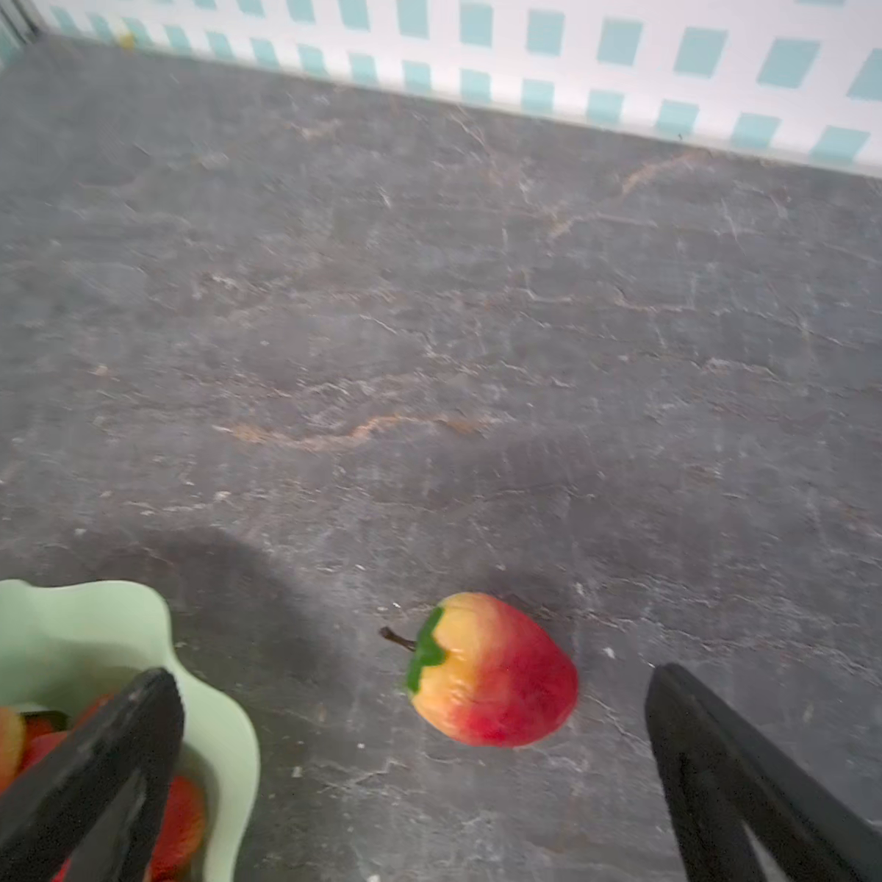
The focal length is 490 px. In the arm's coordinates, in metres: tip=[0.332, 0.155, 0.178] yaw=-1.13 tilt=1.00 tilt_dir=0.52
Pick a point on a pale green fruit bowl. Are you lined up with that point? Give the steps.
Pale green fruit bowl: pixel (21, 644)
Where the gripper would land if it went straight down: (443, 718)
Gap right in the image ≈ -0.197 m
Gap up in the image ≈ 0.029 m
Image right, in the arm's axes = (cos(yaw), sin(yaw)) = (cos(-1.13), sin(-1.13)) = (0.427, -0.904)
Image up, in the arm's axes = (-sin(yaw), cos(yaw)) = (0.904, 0.427)
Move = gap right × image right + gap up × image up = -0.197 × (0.427, -0.904) + 0.029 × (0.904, 0.427) = (-0.058, 0.190) m
Goal = tip + move = (0.332, 0.155) + (-0.058, 0.190) = (0.274, 0.345) m
Distance to move = √((-0.058)² + 0.190²) = 0.199 m
Lined up (within 0.02 m)? 0.199 ≥ 0.02, so no
